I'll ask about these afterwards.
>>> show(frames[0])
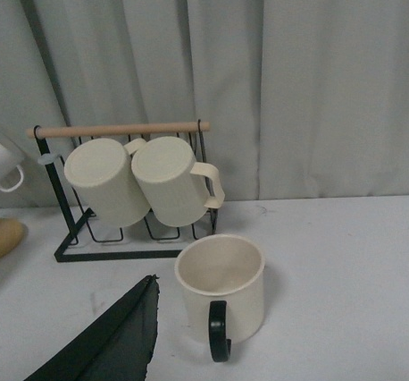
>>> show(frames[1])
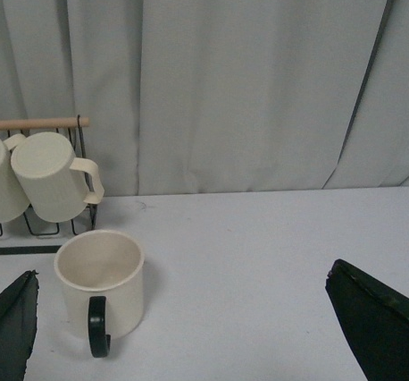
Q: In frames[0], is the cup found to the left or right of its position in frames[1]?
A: right
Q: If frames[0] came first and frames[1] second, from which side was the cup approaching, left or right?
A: right
